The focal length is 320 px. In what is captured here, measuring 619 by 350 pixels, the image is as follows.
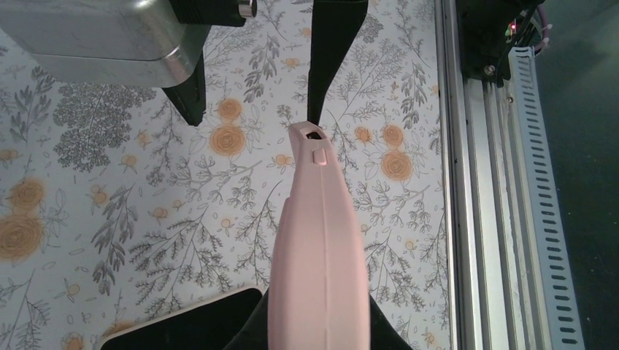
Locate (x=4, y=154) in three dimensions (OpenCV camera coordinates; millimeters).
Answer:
(-315, -20, 321)

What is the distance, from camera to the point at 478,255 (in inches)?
14.24

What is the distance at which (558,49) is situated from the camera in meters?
0.491

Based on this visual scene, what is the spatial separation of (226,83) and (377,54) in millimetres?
209

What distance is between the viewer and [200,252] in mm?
319

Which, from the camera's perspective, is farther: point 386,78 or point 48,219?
point 386,78

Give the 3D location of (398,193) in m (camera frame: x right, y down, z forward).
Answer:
(0.103, 0.023, 0.374)

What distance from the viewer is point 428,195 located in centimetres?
37.9

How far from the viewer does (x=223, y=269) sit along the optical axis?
31.7cm

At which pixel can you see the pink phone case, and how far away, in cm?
(317, 240), 6.7 cm

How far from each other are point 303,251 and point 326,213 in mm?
11

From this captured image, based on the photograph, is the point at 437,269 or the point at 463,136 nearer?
the point at 437,269

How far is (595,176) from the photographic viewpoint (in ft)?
1.376

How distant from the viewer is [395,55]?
442mm

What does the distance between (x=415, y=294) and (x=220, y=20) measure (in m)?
0.336

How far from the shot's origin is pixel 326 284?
6.1cm

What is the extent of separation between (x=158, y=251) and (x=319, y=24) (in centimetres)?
28.1

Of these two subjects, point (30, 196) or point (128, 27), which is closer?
point (128, 27)
